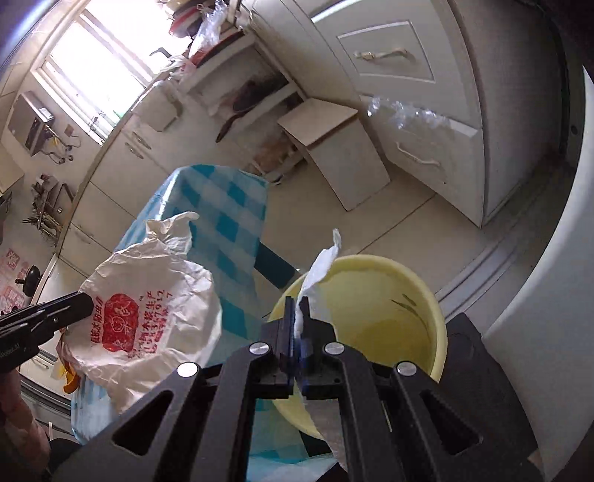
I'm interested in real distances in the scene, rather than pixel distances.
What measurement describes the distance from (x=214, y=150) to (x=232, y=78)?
15.19 inches

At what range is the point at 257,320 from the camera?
37.7 cm

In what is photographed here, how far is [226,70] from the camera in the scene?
76.5 cm

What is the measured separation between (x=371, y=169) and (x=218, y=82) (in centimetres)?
80.1

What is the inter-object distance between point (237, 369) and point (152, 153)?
4.023ft

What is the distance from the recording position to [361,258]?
26.3 cm

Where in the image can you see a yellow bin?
(393, 307)

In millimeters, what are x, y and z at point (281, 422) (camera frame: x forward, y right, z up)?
(241, -21, -234)

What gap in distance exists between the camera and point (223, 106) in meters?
0.82

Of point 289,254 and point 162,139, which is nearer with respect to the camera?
point 289,254

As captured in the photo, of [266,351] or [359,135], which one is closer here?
[266,351]

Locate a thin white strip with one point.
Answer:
(322, 265)

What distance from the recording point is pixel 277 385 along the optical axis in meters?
0.07

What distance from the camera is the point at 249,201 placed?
563mm

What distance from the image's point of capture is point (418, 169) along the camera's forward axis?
460 mm

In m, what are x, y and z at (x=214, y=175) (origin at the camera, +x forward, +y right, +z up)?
(0.490, -0.193, 0.171)

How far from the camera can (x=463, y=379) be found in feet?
0.94

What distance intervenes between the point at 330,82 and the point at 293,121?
0.639ft

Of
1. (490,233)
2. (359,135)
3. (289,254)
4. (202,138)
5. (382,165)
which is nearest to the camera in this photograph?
(490,233)
